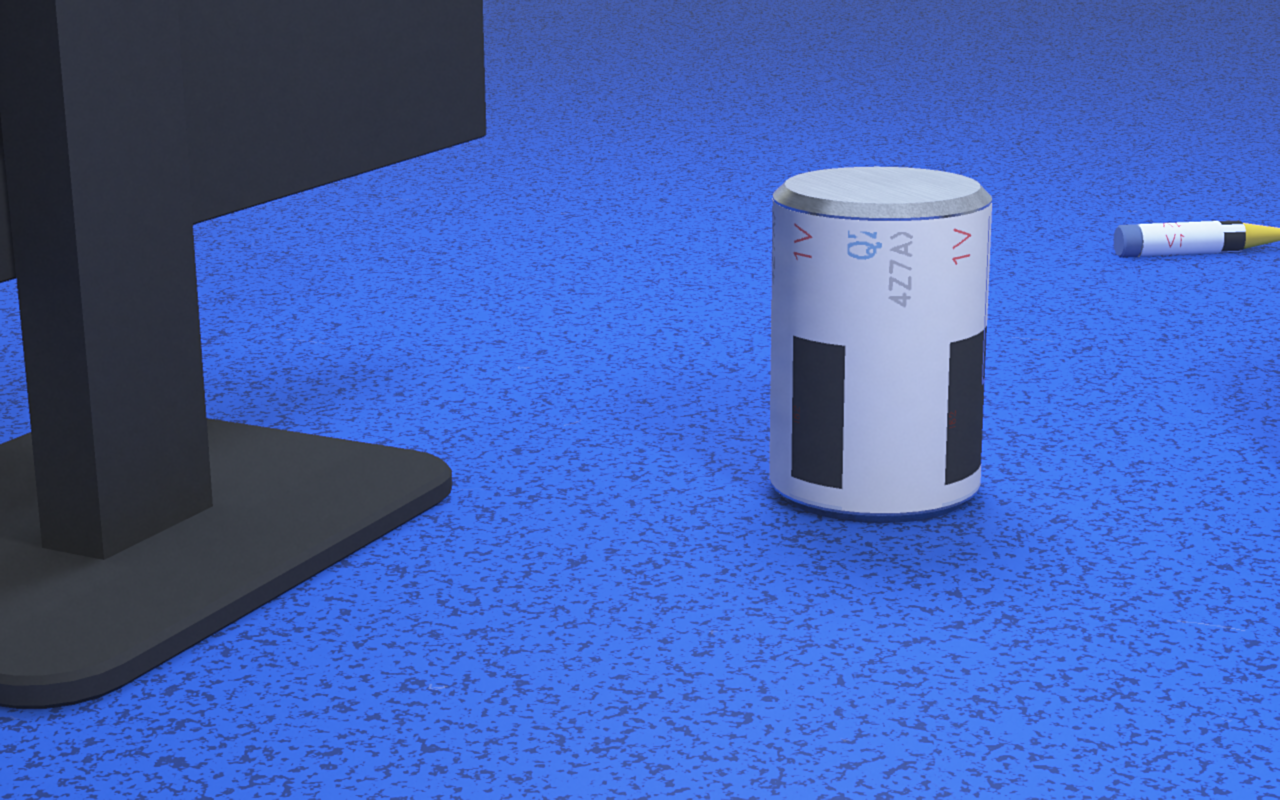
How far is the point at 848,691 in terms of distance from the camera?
22.75 inches

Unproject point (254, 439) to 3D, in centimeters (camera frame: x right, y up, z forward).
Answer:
(-14.2, -1.5, 76.9)

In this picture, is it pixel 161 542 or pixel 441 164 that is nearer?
pixel 161 542

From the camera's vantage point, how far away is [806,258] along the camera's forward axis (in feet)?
2.260

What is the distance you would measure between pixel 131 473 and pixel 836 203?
0.242 meters

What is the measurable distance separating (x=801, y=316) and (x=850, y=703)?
0.550 feet

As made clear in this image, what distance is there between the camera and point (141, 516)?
0.666 meters

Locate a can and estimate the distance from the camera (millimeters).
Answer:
(878, 341), 685 millimeters

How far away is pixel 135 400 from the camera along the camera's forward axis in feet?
2.152

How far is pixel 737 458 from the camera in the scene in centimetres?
77.5

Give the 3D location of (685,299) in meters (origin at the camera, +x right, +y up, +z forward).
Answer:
(0.022, 0.049, 1.010)

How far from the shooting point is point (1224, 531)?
0.697 meters

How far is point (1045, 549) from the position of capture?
0.682 m

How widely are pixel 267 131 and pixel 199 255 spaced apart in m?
0.380

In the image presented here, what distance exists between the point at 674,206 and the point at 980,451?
530 millimetres

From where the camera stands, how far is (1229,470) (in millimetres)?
757

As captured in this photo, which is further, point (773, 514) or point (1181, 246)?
point (1181, 246)

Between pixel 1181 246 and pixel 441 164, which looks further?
pixel 441 164
